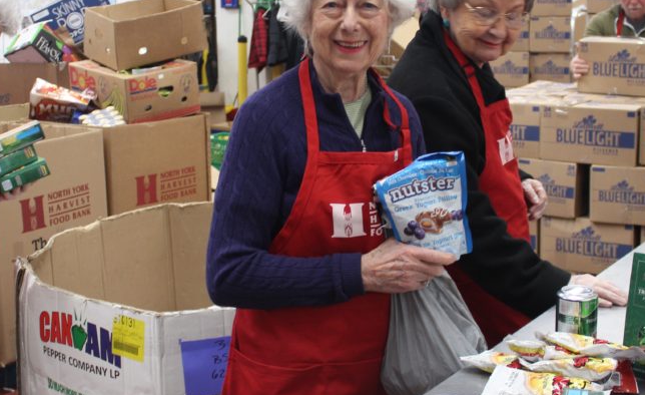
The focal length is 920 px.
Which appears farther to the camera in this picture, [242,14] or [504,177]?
[242,14]

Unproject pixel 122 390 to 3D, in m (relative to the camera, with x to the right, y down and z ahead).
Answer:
(-0.43, 0.42, 1.97)

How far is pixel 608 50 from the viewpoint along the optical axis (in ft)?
13.5

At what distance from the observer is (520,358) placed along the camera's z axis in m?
1.59

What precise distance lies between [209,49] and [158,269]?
6.57 m

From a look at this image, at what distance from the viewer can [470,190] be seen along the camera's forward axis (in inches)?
76.6

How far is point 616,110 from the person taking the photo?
3.91m

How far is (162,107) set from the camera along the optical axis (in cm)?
392

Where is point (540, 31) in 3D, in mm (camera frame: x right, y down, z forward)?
(1554, -1183, 6550)

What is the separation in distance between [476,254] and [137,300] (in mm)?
1331

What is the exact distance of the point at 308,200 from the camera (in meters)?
1.63

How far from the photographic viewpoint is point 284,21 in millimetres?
1801

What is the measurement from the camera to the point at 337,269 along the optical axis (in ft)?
5.25

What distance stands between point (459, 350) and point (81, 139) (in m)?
2.28

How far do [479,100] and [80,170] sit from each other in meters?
2.02

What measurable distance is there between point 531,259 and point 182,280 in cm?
140

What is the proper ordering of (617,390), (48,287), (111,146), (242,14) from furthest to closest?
(242,14) > (111,146) > (48,287) > (617,390)

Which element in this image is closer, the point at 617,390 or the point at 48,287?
the point at 617,390

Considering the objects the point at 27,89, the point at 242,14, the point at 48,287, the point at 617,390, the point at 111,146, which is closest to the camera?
the point at 617,390

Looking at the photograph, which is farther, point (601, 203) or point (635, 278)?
point (601, 203)

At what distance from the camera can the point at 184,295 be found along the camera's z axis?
10.0 ft

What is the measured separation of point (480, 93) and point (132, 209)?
84.5 inches

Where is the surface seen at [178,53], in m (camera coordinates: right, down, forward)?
(-0.65, -0.65, 4.08)
